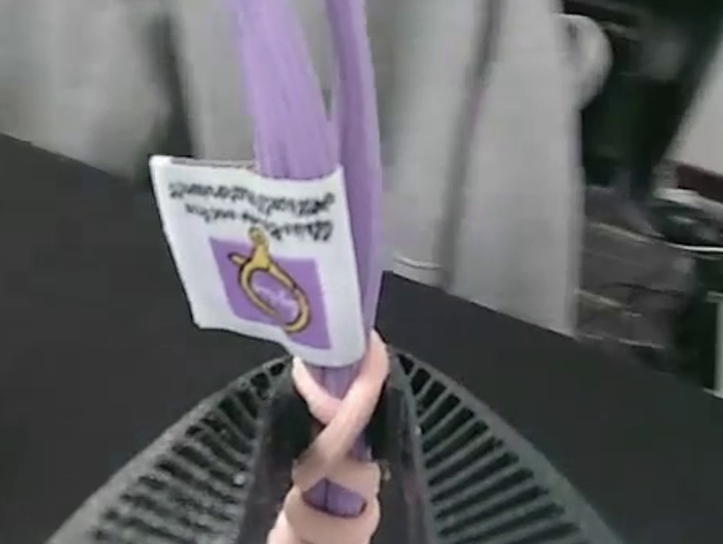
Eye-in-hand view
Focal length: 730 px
Does the point at (212, 410) lie beyond 200 millimetres of the camera? True or false? false
What's the straight distance from the point at (212, 410) over to the point at (190, 340)? I'd say 399 millimetres.
Check whether the distance from the camera to the point at (169, 523) exceeds 40 millimetres. True or false? true
Which lies at a shorter distance from the camera: the point at (120, 452) or the point at (109, 162)? The point at (120, 452) is the nearer one.
Give me the depth of the point at (190, 340). 505 millimetres, roughly.
